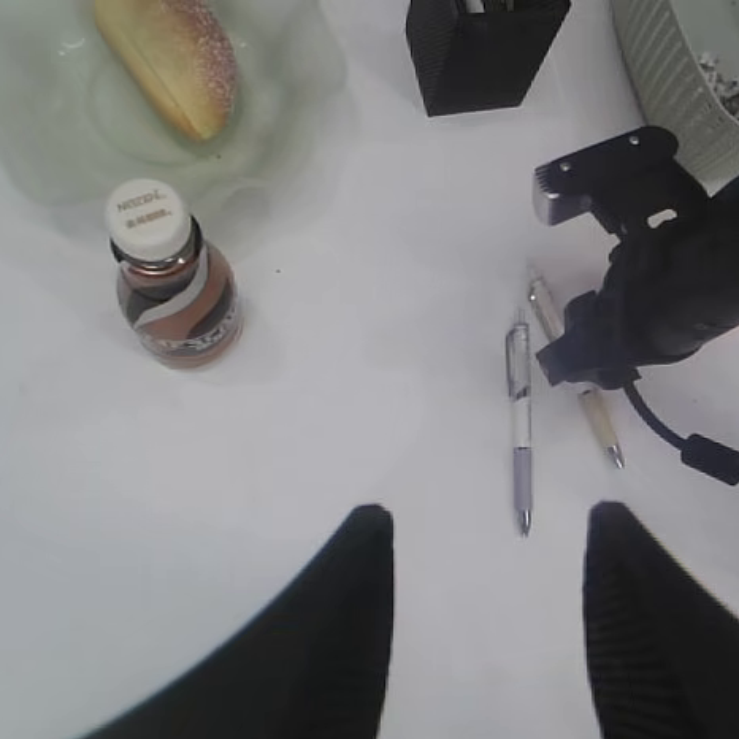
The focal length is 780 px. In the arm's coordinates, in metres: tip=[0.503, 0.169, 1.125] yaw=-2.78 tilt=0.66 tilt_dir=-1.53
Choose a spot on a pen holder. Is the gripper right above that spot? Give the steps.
Pen holder: pixel (478, 62)
Spot straight below the gripper: (335, 557)
Error right in the image ~ 0.069 m
Error up in the image ~ 0.305 m
Image right, in the arm's axes = (cos(yaw), sin(yaw)) = (cos(-2.78), sin(-2.78)) = (-0.935, -0.354)
Image up, in the arm's axes = (-sin(yaw), cos(yaw)) = (0.354, -0.935)
Move = error right * image right + error up * image up = 0.069 * (-0.935, -0.354) + 0.305 * (0.354, -0.935) = (0.043, -0.310) m
Goal = tip + move = (0.503, 0.169) + (0.043, -0.310) = (0.546, -0.141) m
Distance to move = sqrt(0.043**2 + (-0.310)**2) = 0.313 m
Lined up (within 0.02 m)? 0.313 >= 0.02, so no
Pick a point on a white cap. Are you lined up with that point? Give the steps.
White cap: pixel (149, 225)
Spot straight below the gripper: (335, 557)
Error right in the image ~ -0.092 m
Error up in the image ~ 0.132 m
Image right, in the arm's axes = (cos(yaw), sin(yaw)) = (cos(-2.78), sin(-2.78)) = (-0.935, -0.354)
Image up, in the arm's axes = (-sin(yaw), cos(yaw)) = (0.354, -0.935)
Move = error right * image right + error up * image up = -0.092 * (-0.935, -0.354) + 0.132 * (0.354, -0.935) = (0.133, -0.091) m
Goal = tip + move = (0.503, 0.169) + (0.133, -0.091) = (0.636, 0.078) m
Distance to move = sqrt(0.133**2 + (-0.091)**2) = 0.161 m
Lined up (within 0.02 m)? 0.161 >= 0.02, so no
